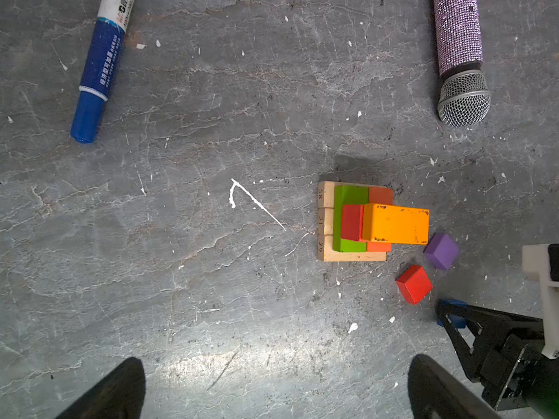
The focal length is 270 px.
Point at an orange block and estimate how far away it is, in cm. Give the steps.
Pixel: (390, 223)
Opposite edges: (394, 243), (397, 206)
Size in the image = sqrt((397 - 394)**2 + (243 - 206)**2) = 37 px
True size ~ 2.9 cm
Depth = focal length * true size / size in the image = 270 * 2.9 / 37 = 21.2 cm
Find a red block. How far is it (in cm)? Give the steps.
Pixel: (415, 286)
Opposite edges: (402, 295), (426, 273)
Size in the image = sqrt((426 - 402)**2 + (295 - 273)**2) = 33 px
True size ~ 3.6 cm
Depth = focal length * true size / size in the image = 270 * 3.6 / 33 = 29.5 cm
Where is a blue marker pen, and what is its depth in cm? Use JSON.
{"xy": [116, 4], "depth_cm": 20.6}
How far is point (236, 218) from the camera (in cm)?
25.6
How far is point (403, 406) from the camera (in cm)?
32.2
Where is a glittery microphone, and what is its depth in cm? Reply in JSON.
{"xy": [464, 99], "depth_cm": 29.1}
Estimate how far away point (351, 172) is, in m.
0.295
